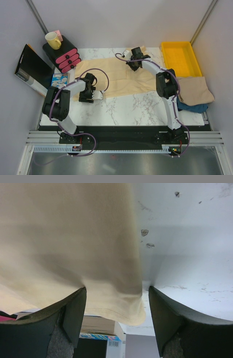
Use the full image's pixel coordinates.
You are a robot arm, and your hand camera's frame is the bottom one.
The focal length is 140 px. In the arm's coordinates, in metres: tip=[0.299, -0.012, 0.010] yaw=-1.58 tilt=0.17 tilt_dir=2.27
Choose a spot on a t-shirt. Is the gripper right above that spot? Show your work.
T-shirt: at (109, 303)
Going straight down, the gripper lands at: (116, 289)
Offset right in the image ≈ -0.010 m
Offset up in the image ≈ -0.036 m
Image right, in the arm's axes = (cos(yaw), sin(yaw)) = (cos(-1.58), sin(-1.58)) = (-0.009, -1.000)
Image up, in the arm's axes = (-sin(yaw), cos(yaw)) = (1.000, -0.009)
Move = offset right · image right + offset up · image up = -0.010 · (-0.009, -1.000) + (-0.036) · (1.000, -0.009) = (-0.036, 0.010) m
New position = tip + move = (0.299, -0.012) + (-0.036, 0.010) = (0.263, -0.002) m
Distance to move = √((-0.036)² + 0.010²) = 0.037 m
Lined up (within 0.02 m)? 0.037 ≥ 0.02, so no
